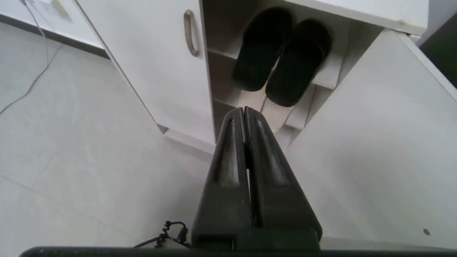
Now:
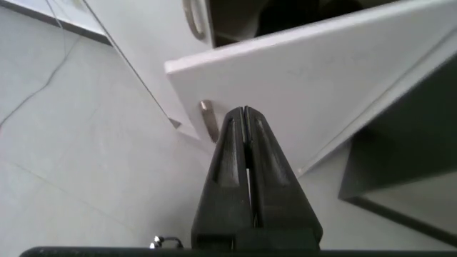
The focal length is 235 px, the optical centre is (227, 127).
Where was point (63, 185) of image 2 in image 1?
[48, 193]
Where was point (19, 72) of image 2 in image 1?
out of view
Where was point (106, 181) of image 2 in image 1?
[93, 187]
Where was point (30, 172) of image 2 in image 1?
[11, 182]
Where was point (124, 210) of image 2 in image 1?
[113, 214]
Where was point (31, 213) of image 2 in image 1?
[14, 223]
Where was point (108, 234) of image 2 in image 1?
[97, 239]
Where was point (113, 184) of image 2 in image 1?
[102, 189]
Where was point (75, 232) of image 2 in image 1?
[62, 239]
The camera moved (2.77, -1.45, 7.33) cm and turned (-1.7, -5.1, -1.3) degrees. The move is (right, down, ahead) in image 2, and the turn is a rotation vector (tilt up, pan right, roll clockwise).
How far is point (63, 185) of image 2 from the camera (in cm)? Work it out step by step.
Same point in image 1: (48, 193)
Lens distortion: small
Without the rotation = (48, 193) rotated by (1.7, 5.1, 1.3) degrees = (79, 178)
Parallax in x = 79 - 63 = 16 px
Pixels from centre = 79 - 227 = -148 px
Depth = (focal length * move right - pixels from centre * move ahead) / parallax = (235 * 2.77 - (-148) * 7.33) / 16 = (650.95 - (-1084.84)) / 16 = 1735.79 / 16 = 108.5 cm
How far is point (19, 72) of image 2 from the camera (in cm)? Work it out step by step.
Same point in image 1: out of view, so can't triangulate
Depth by eye: about 134.2 cm
